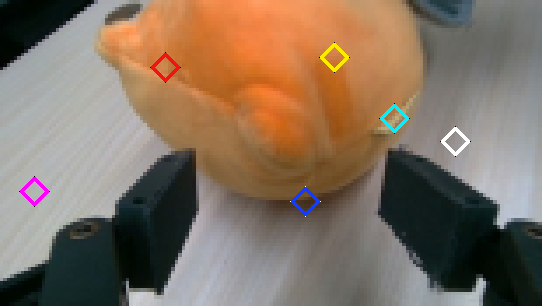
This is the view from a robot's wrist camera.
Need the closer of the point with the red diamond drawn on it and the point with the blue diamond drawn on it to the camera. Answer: The point with the red diamond drawn on it
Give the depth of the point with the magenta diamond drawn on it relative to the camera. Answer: 8.0 inches
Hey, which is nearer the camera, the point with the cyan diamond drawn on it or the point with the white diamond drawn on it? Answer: The point with the cyan diamond drawn on it
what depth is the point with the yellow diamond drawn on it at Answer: 4.2 inches
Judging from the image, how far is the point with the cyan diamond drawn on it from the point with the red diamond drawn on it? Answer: 3.1 inches
